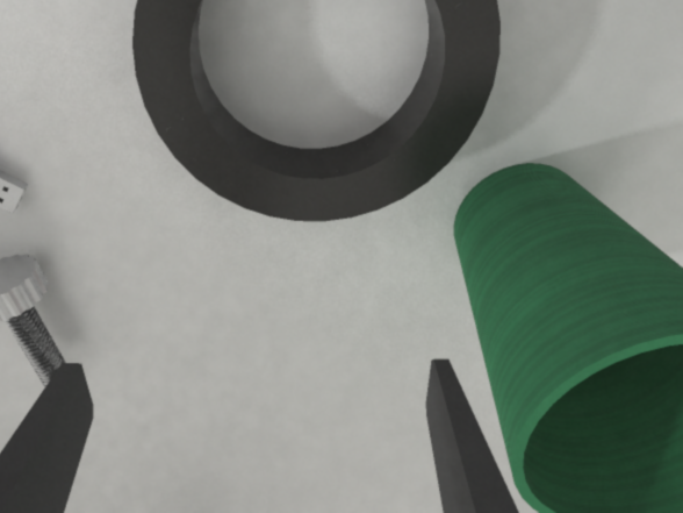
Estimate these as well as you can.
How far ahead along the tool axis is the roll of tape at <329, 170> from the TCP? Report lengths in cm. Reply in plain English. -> 11.0 centimeters in the pointing direction.
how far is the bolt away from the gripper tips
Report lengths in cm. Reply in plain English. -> 14.9 centimeters, roughly.
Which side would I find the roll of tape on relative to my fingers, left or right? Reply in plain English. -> From what I can see, right.
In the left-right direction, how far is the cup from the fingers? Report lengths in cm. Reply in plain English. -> 7.3 centimeters to the right, more or less.
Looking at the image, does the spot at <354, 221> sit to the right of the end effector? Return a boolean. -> True
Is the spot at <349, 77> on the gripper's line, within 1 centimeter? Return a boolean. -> False
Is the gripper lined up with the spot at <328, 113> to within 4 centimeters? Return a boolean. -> True
